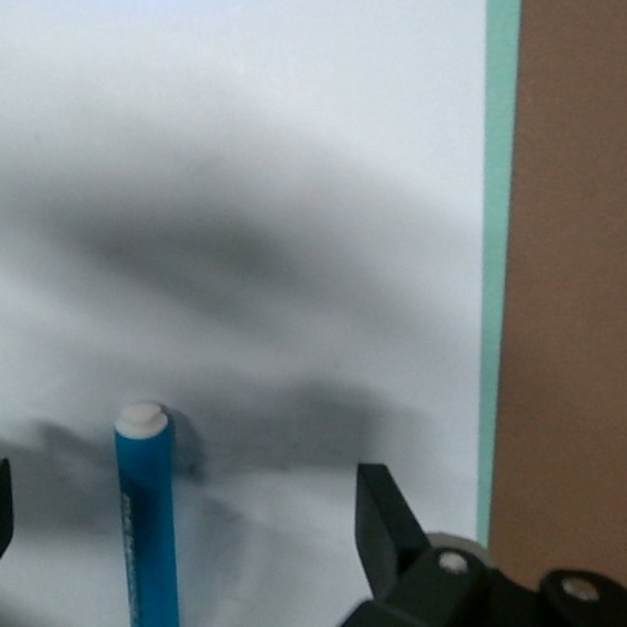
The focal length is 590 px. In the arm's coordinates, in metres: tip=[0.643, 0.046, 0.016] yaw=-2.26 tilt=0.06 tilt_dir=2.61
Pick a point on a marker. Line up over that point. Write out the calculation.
Marker: pixel (145, 511)
Going straight down, the gripper lands at: (191, 446)
Gap right in the picture ≈ -0.013 m
Gap up in the picture ≈ -0.014 m
Picture right, in the arm's axes = (cos(yaw), sin(yaw)) = (cos(-2.26), sin(-2.26)) = (-0.636, -0.772)
Picture up, in the arm's axes = (-sin(yaw), cos(yaw)) = (0.772, -0.636)
Move = gap right · picture right + gap up · picture up = -0.013 · (-0.636, -0.772) + (-0.014) · (0.772, -0.636) = (-0.003, 0.019) m
New position = tip + move = (0.643, 0.046) + (-0.003, 0.019) = (0.640, 0.065) m
Length of the move = √((-0.003)² + 0.019²) = 0.019 m
Already lined up (within 0.02 m)? 0.019 < 0.02, so yes
